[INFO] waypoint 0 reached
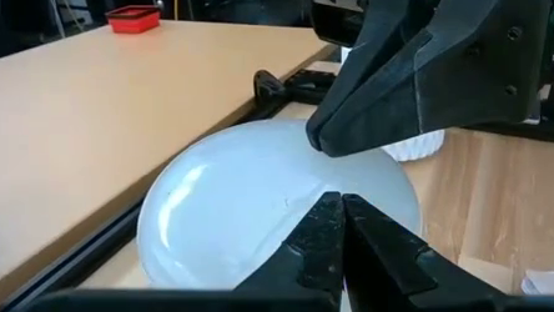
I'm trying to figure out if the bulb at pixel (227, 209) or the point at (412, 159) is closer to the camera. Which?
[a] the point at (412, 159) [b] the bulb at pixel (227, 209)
b
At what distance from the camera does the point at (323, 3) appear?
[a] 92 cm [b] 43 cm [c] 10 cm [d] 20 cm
d
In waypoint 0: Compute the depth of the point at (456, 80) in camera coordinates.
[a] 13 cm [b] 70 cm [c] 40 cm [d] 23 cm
a
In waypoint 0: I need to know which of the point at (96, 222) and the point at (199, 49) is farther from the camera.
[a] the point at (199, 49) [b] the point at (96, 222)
a
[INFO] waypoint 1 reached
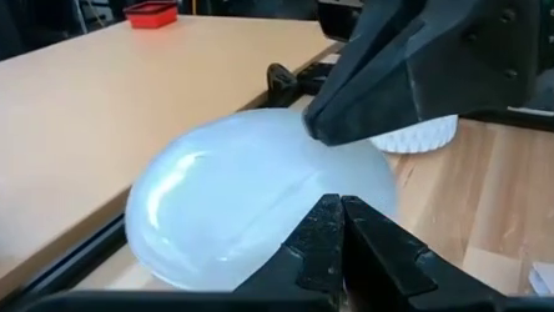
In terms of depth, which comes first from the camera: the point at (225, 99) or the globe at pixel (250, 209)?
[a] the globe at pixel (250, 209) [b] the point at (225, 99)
a
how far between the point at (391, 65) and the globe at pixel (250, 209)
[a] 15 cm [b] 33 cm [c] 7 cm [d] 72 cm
c
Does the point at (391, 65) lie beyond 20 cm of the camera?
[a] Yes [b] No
b
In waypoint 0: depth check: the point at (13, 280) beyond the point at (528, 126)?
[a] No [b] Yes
a
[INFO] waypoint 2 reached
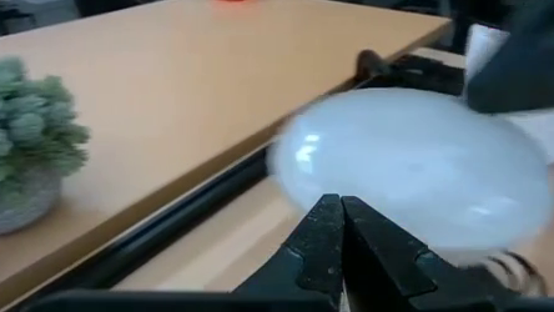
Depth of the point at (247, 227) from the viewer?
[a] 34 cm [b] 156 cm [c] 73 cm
a
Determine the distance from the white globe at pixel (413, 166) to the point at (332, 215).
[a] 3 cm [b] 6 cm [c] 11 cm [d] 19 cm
b
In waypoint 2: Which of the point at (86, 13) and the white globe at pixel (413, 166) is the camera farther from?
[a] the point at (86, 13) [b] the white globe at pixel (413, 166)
a
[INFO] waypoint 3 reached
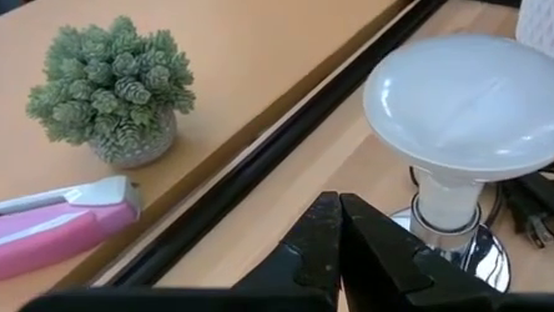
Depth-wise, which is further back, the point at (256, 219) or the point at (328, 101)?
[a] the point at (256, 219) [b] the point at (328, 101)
b
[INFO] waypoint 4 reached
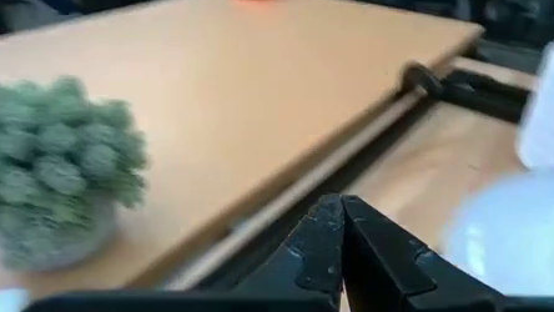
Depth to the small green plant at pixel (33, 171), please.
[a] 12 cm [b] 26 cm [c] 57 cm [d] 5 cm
b
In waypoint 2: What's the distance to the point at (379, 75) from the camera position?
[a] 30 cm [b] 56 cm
b
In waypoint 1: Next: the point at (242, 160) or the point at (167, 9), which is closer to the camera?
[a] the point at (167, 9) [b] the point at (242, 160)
b
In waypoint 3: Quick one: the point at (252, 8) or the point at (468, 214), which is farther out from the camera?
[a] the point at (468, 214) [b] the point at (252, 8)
b
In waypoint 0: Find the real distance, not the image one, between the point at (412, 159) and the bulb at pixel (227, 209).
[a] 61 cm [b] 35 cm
b
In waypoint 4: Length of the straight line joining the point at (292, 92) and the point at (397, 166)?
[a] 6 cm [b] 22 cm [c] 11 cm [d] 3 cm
b
